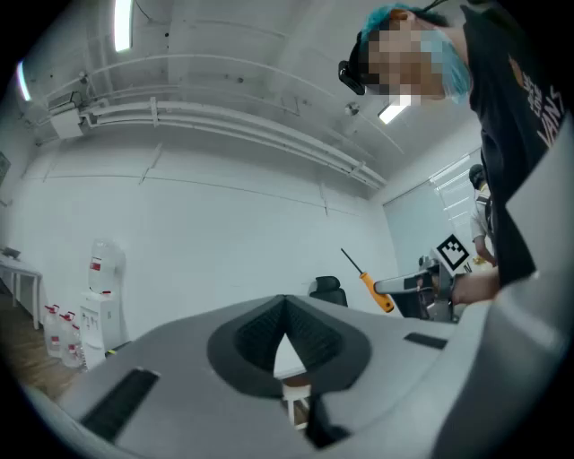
the spot at x=403, y=226 / the screwdriver near x=370, y=283 distance (meters): 2.7
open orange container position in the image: not in the image
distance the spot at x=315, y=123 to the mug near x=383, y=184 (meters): no mug in view
